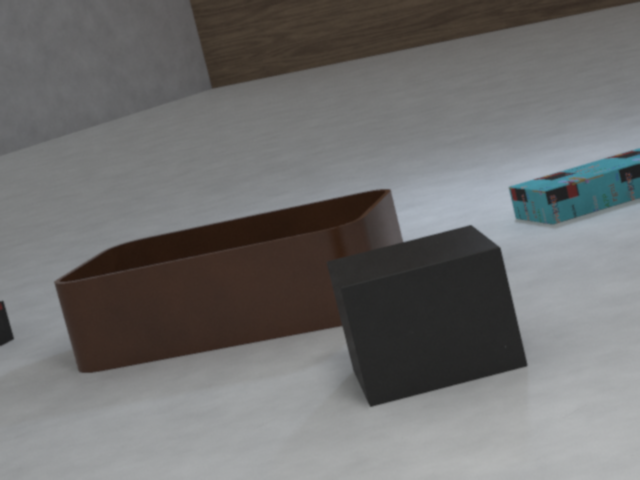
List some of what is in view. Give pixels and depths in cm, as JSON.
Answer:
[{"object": "box", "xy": [427, 314], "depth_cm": 119.6}]

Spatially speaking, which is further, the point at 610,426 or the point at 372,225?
the point at 372,225

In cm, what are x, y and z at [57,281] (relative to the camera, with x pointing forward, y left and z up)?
(157.4, 24.8, -3.9)

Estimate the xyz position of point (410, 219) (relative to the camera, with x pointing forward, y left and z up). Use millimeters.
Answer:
(1994, -108, 25)

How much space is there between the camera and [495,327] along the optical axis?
3.941 feet

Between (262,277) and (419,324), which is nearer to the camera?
(419,324)

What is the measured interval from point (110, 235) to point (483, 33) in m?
2.897

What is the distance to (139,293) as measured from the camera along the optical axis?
153.4 cm

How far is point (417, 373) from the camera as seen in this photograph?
1.201 meters

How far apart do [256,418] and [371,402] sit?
99 mm

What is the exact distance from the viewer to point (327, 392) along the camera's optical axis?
127.5 cm

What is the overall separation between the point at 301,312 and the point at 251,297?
4.8cm

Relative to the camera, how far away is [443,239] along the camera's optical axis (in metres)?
1.277

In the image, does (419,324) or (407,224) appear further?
(407,224)

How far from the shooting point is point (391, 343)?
3.927ft

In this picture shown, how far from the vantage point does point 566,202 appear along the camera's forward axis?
1735 millimetres

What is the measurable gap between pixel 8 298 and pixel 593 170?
806 mm

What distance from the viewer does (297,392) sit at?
51.11 inches
